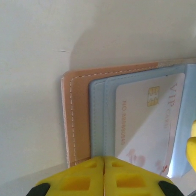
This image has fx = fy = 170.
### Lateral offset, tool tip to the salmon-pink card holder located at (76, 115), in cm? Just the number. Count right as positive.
-1.3

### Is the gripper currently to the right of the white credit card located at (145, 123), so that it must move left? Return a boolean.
False

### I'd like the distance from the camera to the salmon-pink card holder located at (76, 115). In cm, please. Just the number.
7.9

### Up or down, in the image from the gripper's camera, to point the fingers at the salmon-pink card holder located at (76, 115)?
up

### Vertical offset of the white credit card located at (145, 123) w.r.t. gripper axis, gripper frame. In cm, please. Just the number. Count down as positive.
-1.6

